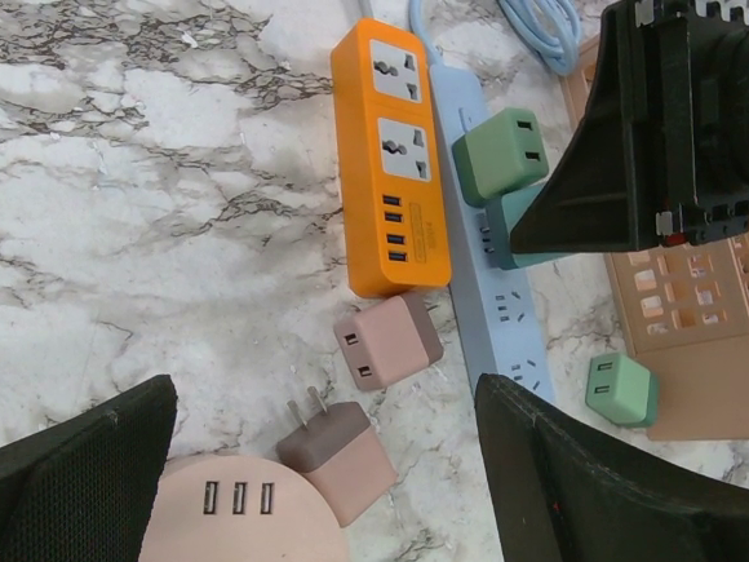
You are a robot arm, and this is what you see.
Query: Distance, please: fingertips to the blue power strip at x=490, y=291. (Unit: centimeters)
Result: approx 20.4 cm
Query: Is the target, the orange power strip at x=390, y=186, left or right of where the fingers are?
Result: Pretty sure it's right.
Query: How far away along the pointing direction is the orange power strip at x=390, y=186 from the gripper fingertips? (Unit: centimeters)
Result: The orange power strip at x=390, y=186 is 16.6 cm ahead.
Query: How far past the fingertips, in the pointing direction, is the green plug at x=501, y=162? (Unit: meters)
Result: The green plug at x=501, y=162 is 0.180 m ahead.
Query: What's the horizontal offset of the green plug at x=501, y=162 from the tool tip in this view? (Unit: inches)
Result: 3.6 in to the right to line up with the green plug at x=501, y=162.
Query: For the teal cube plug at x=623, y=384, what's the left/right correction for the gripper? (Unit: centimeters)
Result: Should be 19.5 cm to the right.
